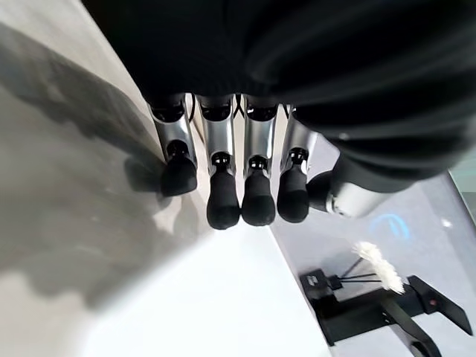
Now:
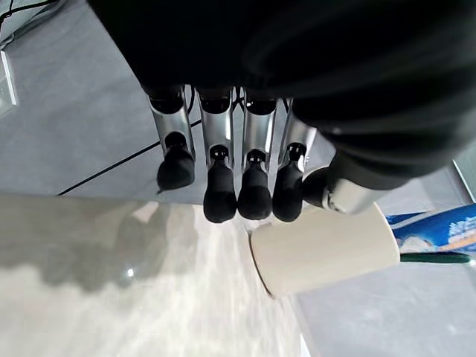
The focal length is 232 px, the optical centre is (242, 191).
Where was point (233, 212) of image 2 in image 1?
on the gripper
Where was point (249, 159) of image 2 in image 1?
moved
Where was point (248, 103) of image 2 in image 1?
on the gripper
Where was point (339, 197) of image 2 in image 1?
on the gripper
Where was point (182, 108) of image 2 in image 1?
on the gripper
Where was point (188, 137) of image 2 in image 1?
on the gripper
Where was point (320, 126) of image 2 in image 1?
on the gripper
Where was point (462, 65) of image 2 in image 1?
on the gripper
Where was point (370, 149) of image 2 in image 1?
on the gripper
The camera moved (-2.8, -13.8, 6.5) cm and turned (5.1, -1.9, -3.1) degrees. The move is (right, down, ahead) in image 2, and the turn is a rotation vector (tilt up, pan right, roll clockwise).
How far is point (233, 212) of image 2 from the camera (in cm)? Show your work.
Match in image 1: it moves with the camera, so can't triangulate
Estimated depth ≈ 11.7 cm
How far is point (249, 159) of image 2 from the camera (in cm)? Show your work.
Match in image 1: it moved, so can't triangulate
Estimated depth ≈ 13.1 cm
